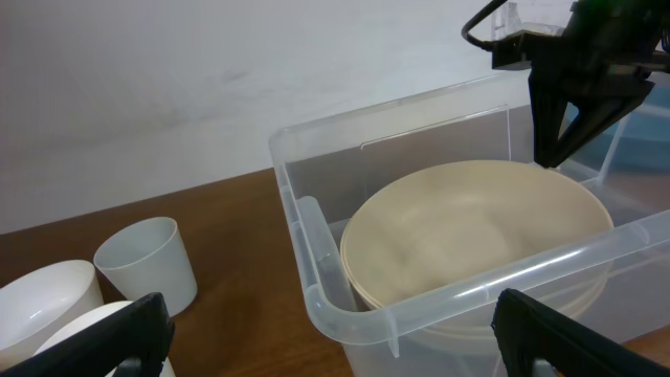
### To tow the white plastic cup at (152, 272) toward the nearer side edge of the picture, do you pull it left?
yes

### Where would the white plastic cup land, bottom or top, once the image is given a quarter-turn counterclockwise?
bottom

### If this photo were rotated 180 degrees, would the white bowl at (47, 297) end up right of centre?
yes

